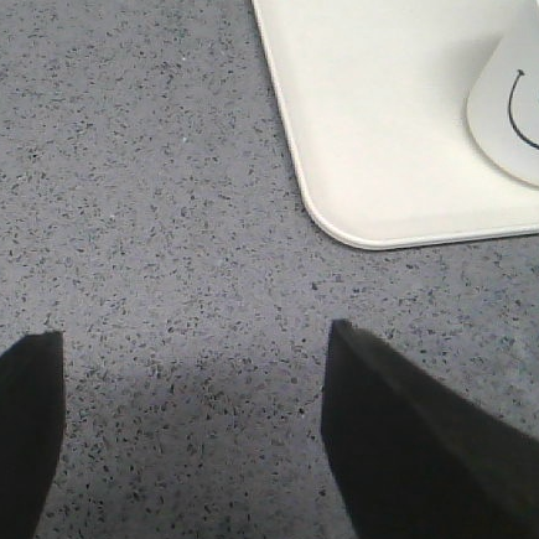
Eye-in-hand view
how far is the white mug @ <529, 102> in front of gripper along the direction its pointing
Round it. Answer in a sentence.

In the gripper's forward direction, the gap from the tips to the white mug @ <529, 102> measures 0.20 metres.

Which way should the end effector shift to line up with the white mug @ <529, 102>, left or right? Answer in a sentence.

Compared with the jaws, the white mug @ <529, 102> is off to the right.

